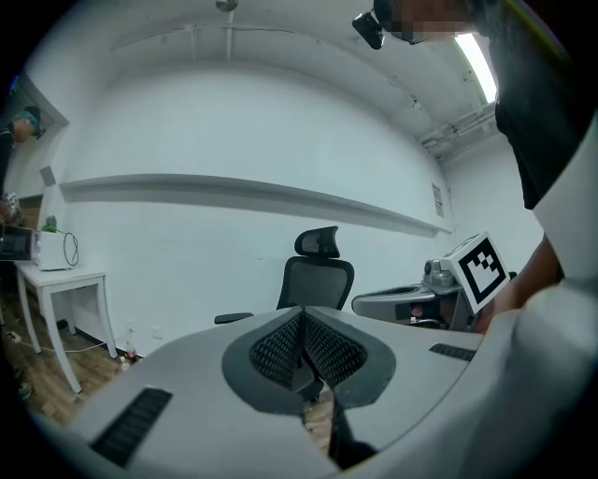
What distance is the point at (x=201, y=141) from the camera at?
It's 71.6 centimetres away.
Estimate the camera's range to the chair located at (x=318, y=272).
That's 73.2 centimetres.
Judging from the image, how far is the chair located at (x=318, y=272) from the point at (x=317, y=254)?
About 10.6 centimetres, straight-line.
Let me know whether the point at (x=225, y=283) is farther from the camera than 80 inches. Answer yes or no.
No
